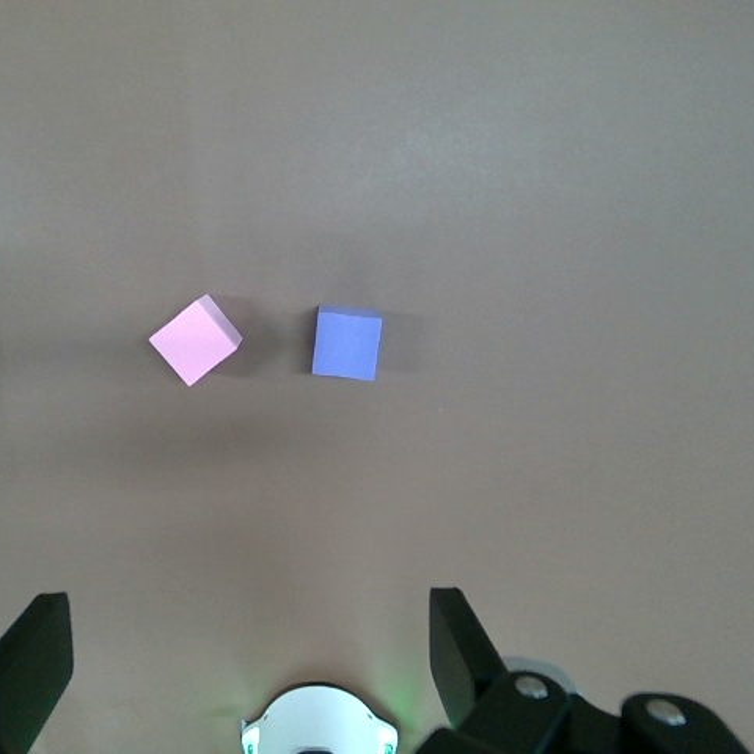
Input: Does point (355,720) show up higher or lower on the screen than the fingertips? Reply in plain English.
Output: In the image, point (355,720) appears lower than the fingertips.
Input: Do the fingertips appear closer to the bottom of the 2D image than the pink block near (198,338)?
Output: Yes.
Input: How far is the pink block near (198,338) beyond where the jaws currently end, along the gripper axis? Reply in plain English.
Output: The gripper's remaining advance to be level with the pink block near (198,338) is 416 mm.
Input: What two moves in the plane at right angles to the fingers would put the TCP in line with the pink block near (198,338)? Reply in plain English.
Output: The in-plane displacement between the gripper axis and the pink block near (198,338) amounts to 72 mm left and 50 mm up.
